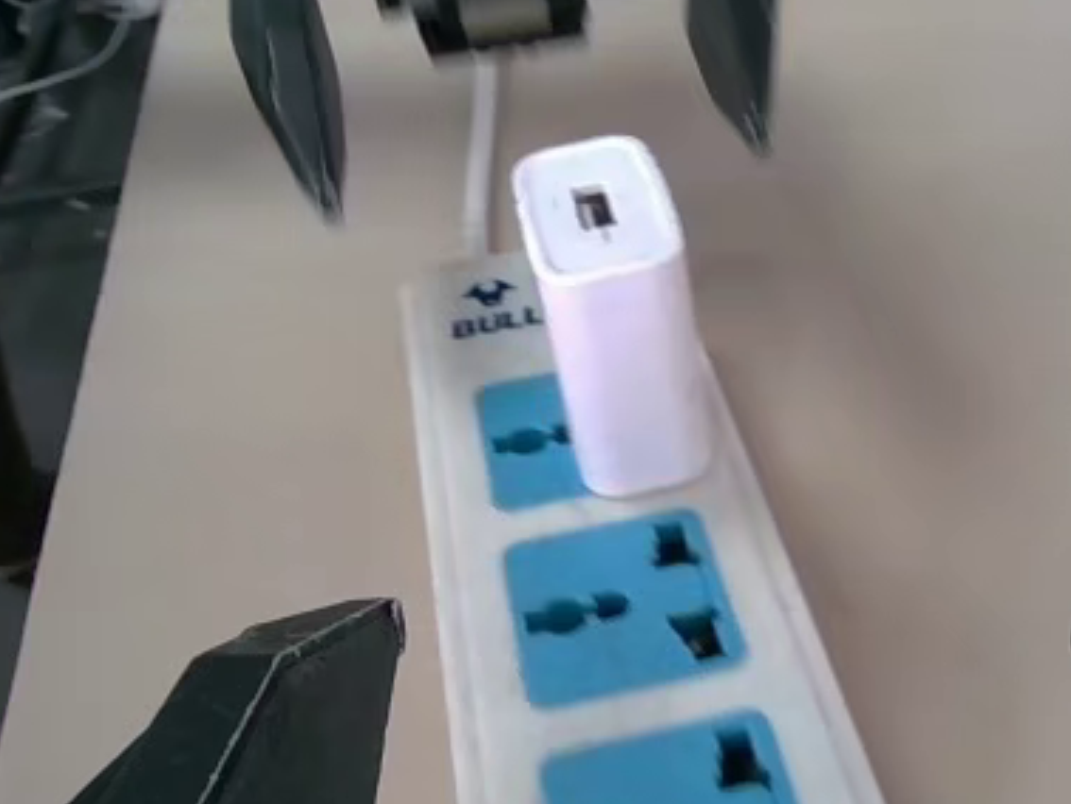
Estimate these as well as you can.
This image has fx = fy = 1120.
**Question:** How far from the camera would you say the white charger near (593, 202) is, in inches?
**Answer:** Approximately 6.9in.

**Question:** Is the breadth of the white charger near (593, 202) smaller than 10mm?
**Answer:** no

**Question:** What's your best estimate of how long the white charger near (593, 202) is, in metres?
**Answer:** It comes to about 0.060m.

